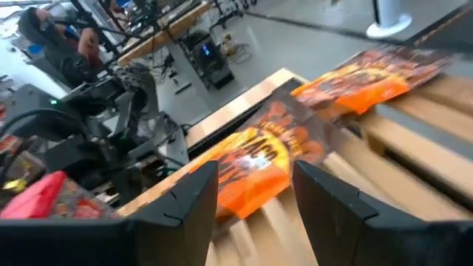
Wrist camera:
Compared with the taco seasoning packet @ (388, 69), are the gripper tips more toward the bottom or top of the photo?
Bottom

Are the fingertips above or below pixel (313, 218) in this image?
Above

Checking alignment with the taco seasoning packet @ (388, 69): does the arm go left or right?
Right

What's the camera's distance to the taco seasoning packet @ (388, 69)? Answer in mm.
199 millimeters

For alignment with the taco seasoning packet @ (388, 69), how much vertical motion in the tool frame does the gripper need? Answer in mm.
34 millimeters up

